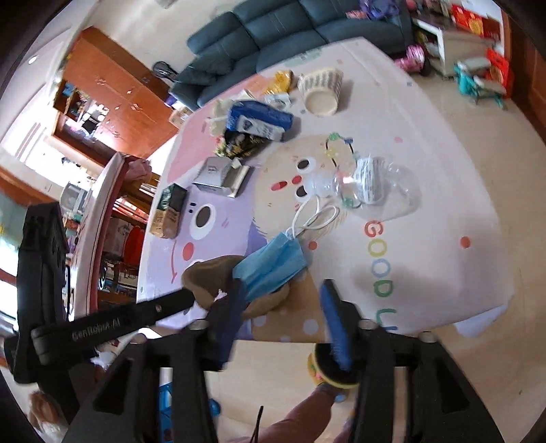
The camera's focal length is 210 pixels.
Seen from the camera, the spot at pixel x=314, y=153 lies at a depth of 28 centimetres.
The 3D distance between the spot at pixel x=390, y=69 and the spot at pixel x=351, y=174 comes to 28 centimetres.
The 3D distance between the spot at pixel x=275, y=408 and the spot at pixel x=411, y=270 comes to 101 centimetres.
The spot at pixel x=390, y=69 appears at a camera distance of 27 centimetres.
